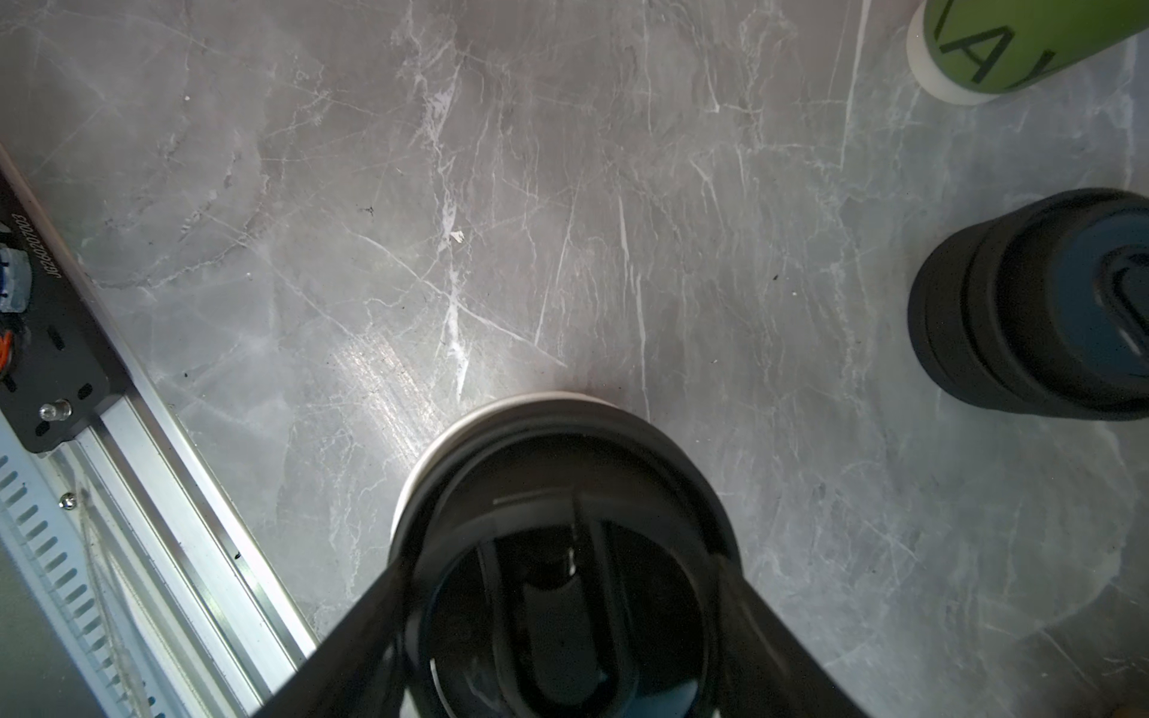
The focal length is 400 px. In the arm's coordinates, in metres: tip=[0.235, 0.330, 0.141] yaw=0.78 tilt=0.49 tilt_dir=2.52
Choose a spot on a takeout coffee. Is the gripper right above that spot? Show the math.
Takeout coffee: at (563, 462)
Going straight down, the gripper lands at: (557, 577)
Error right in the picture ≈ 0.001 m
Error up in the picture ≈ 0.027 m
Picture right, in the arm's axes = (cos(yaw), sin(yaw)) = (cos(0.78), sin(0.78)) = (0.711, 0.703)
Picture up, in the arm's axes = (-sin(yaw), cos(yaw)) = (-0.703, 0.711)
Move = error right × picture right + error up × picture up = 0.001 × (0.711, 0.703) + 0.027 × (-0.703, 0.711) = (-0.018, 0.020) m
New position = tip + move = (0.235, 0.330) + (-0.018, 0.020) = (0.217, 0.350) m
Length of the move = √((-0.018)² + 0.020²) = 0.027 m
Lined up (within 0.02 m)? 0.027 ≥ 0.02, so no
